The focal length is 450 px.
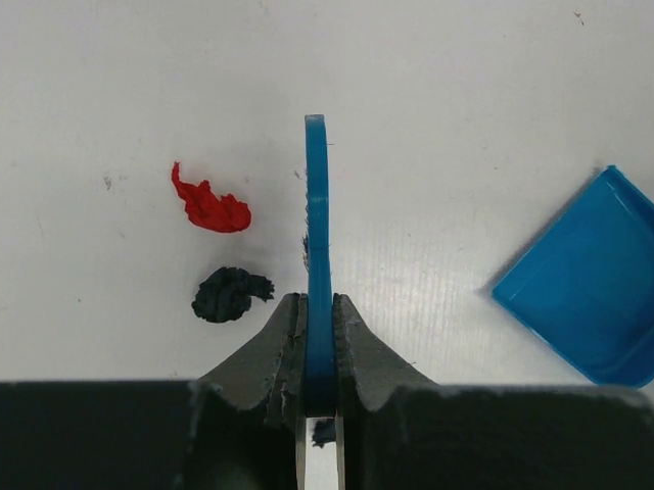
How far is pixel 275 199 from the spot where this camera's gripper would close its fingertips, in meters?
0.170

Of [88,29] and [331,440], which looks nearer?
[331,440]

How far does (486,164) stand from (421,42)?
0.099 m

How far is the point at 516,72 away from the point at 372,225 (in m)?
0.151

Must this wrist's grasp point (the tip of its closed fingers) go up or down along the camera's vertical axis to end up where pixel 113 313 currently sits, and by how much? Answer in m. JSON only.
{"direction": "down", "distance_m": 0.028}

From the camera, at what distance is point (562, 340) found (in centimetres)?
30.6

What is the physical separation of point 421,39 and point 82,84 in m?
0.241

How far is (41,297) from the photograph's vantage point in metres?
0.303

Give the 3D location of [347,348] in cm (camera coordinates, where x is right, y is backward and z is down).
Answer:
(0.5, -9.6, 2.2)

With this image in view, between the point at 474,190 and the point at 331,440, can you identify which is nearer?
the point at 331,440

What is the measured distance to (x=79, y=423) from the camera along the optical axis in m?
0.032

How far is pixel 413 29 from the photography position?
1.026 feet

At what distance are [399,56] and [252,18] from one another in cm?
10.7

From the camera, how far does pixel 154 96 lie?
309 mm

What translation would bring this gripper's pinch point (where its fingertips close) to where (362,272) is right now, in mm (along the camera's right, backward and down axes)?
(24, -158, -1)

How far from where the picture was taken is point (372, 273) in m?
0.307

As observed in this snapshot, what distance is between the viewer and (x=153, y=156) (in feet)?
1.009

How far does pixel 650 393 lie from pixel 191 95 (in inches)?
15.19

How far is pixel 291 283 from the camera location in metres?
0.306

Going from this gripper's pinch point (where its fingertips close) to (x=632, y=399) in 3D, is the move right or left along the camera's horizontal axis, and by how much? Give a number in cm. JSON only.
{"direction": "right", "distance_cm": 2.1}

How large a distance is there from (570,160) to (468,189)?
77 millimetres

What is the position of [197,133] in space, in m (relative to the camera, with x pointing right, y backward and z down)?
(-0.088, -0.308, -0.078)

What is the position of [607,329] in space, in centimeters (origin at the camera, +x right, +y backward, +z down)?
(19.9, -30.6, 5.9)

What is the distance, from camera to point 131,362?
0.302 m
